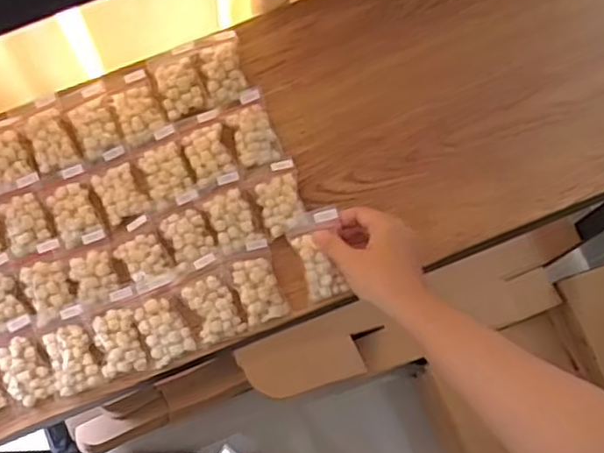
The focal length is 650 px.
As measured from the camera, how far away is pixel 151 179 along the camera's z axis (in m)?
0.603

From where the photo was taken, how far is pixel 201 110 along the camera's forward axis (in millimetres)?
632

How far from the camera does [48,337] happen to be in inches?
21.57

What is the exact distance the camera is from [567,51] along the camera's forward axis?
0.684 m

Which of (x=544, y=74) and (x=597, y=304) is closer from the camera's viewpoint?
(x=544, y=74)

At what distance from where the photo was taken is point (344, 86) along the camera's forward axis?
655mm

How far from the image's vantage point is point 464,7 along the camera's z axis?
0.687 meters

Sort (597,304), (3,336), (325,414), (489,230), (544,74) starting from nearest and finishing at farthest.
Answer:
(3,336) < (489,230) < (544,74) < (597,304) < (325,414)

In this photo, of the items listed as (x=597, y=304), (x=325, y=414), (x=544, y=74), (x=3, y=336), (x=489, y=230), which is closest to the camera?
(x=3, y=336)

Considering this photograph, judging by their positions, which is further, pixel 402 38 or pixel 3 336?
pixel 402 38

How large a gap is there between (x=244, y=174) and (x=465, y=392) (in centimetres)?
28.7

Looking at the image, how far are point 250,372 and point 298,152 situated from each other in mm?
433

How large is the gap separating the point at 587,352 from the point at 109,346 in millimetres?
808

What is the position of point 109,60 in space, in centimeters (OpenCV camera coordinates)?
(-20.1, -17.2, 68.1)

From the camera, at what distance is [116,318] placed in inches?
21.84

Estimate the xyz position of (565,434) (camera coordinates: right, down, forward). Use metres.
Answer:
(0.153, 0.122, 0.384)

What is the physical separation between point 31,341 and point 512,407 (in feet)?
1.297

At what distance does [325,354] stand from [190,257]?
0.467 metres

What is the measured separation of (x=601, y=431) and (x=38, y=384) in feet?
1.413

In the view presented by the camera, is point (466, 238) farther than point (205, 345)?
Yes

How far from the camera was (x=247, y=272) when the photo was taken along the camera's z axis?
0.575 meters

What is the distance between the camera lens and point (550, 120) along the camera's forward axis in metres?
0.666

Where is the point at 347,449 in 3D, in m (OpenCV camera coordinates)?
(0.148, 0.733, 2.084)
